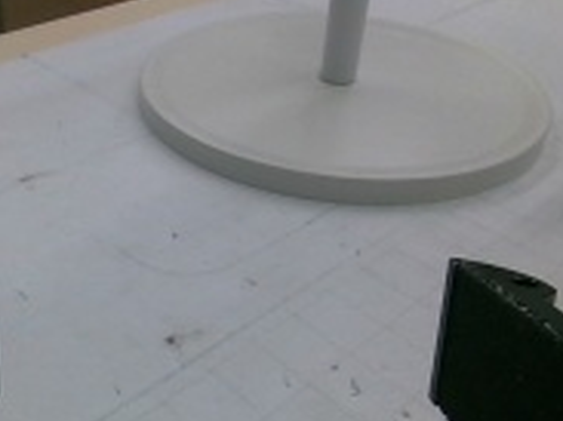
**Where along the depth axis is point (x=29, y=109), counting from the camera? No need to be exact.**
Approx. 14 inches

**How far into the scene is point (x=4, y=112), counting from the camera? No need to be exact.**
Approx. 13 inches

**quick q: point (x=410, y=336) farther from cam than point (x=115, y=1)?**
No

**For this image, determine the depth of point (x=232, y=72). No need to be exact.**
Approx. 15 inches

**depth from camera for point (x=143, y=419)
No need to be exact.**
Approx. 7 inches

